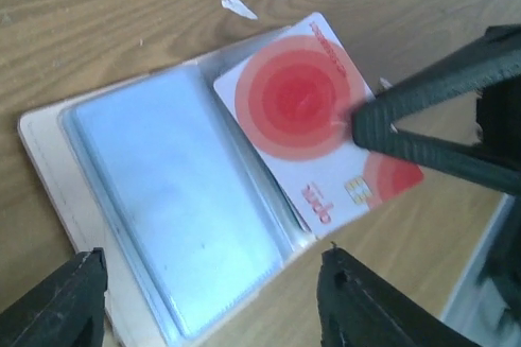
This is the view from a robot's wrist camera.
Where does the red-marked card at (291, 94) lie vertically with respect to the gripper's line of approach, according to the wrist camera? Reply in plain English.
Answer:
In end-effector coordinates, the vertical delta from the gripper's pointing axis to the red-marked card is 1.0 centimeters up.
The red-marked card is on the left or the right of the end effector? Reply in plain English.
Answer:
In this image, the red-marked card sits on the gripper's right.
